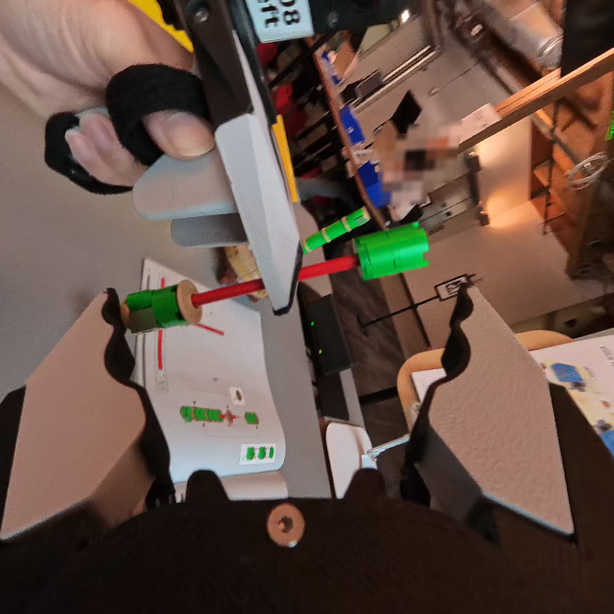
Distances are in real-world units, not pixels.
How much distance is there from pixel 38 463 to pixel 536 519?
9.1 cm

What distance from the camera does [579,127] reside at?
4.640 m

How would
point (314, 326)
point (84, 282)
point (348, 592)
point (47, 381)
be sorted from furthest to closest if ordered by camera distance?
point (314, 326) → point (84, 282) → point (47, 381) → point (348, 592)

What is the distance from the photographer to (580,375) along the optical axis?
1.332ft

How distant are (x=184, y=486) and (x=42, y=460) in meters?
0.219

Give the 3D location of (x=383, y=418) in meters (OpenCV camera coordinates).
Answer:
(0.659, 0.997, 2.928)

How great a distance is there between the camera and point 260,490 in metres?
0.311

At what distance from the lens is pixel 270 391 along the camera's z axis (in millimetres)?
387

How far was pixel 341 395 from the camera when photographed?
0.573m

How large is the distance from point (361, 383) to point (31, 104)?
2.817 meters

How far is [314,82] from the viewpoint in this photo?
3277 mm

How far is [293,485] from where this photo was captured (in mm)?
365

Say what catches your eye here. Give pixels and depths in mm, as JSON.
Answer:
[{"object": "built green bamboo stalk", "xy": [335, 230], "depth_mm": 363}, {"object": "green cylinder", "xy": [393, 251], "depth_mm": 107}]

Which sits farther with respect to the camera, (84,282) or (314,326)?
(314,326)

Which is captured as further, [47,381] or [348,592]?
[47,381]

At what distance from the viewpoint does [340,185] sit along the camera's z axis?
9.047 ft

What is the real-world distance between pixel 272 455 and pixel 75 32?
0.343 meters

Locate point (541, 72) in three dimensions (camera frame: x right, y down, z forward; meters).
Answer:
(3.311, -3.346, 4.705)
